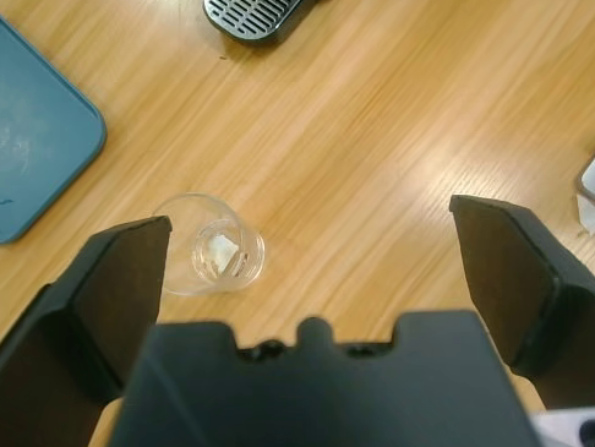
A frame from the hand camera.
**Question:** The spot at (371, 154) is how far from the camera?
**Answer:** ~32.9 centimetres

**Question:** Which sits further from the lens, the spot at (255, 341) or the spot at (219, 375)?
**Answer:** the spot at (255, 341)

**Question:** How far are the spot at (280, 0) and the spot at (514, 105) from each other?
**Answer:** ~22.8 centimetres

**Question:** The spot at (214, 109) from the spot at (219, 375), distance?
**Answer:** ~34.2 centimetres

